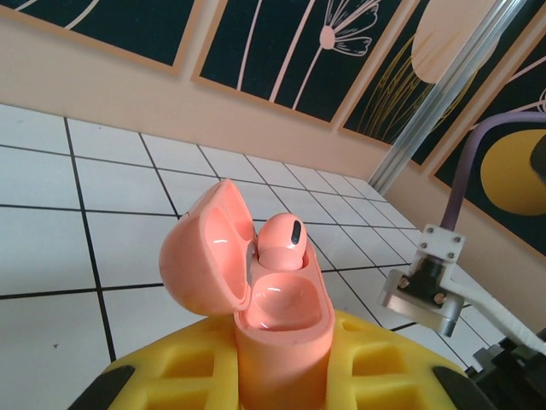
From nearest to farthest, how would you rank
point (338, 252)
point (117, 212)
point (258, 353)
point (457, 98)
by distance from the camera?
point (258, 353) < point (117, 212) < point (338, 252) < point (457, 98)

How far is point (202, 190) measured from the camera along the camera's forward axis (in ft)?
1.532

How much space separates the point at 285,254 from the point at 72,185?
337 mm

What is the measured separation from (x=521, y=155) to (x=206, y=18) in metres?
0.672

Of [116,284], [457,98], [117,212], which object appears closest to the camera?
[116,284]

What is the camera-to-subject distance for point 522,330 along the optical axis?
15.6 centimetres

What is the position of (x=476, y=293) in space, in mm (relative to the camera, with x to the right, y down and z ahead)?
(104, 44, 169)

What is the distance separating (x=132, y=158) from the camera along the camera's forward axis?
1.475ft

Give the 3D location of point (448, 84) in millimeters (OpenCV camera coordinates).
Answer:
(419, -288, 792)

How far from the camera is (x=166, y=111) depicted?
1.704ft

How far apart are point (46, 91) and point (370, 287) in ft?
1.636

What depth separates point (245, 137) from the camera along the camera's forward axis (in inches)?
24.60

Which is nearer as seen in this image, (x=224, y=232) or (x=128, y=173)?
(x=224, y=232)

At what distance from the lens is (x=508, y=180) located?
70.9 centimetres

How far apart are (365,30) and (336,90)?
115mm

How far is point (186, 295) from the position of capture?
0.067 metres

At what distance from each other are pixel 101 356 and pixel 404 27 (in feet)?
2.351

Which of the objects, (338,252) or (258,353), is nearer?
(258,353)

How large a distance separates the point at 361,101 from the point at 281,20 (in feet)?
0.892

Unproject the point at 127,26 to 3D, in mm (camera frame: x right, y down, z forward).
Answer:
(-183, -229, 425)

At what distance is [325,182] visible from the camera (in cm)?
73.7

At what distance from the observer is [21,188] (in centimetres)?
31.5

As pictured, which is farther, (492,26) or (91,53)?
(492,26)
